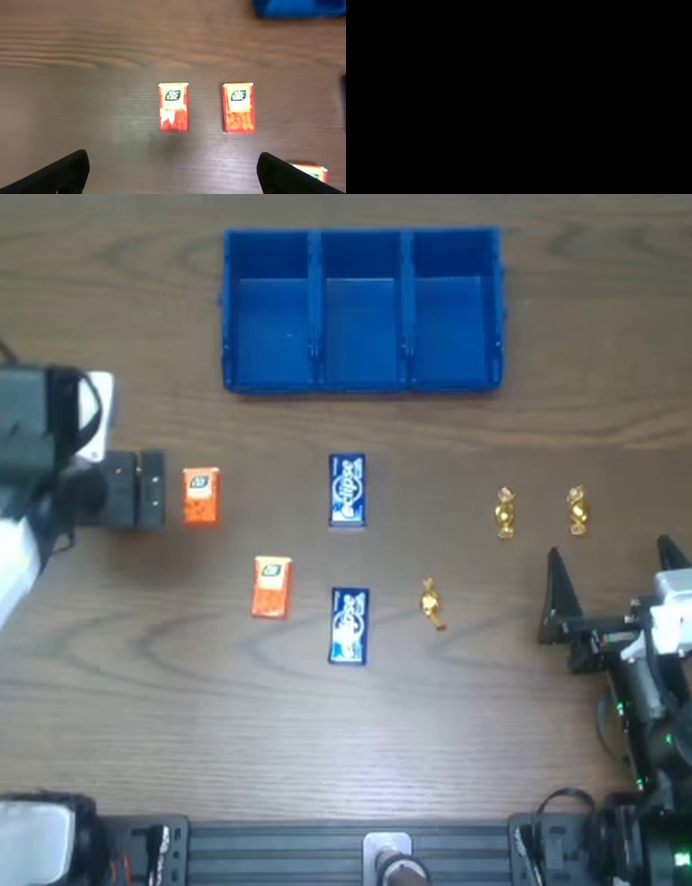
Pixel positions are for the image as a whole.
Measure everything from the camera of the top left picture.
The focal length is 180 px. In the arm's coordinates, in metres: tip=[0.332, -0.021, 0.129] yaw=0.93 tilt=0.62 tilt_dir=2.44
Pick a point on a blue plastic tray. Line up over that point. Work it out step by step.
Blue plastic tray: pixel (300, 8)
Spot straight below the gripper: (170, 140)
Gap right in the picture ≈ 0.161 m
Gap up in the picture ≈ 0.172 m
Picture right, in the arm's axes = (cos(yaw), sin(yaw)) = (cos(0.93), sin(0.93)) = (0.598, 0.802)
Picture up, in the arm's axes = (-sin(yaw), cos(yaw)) = (-0.802, 0.598)
Move = gap right × picture right + gap up × picture up = 0.161 × (0.598, 0.802) + 0.172 × (-0.802, 0.598) = (-0.042, 0.232) m
Goal = tip + move = (0.332, -0.021) + (-0.042, 0.232) = (0.290, 0.211) m
Length of the move = √((-0.042)² + 0.232²) = 0.236 m
Lined up before moving (within 0.02 m)? 0.236 ≥ 0.02, so no
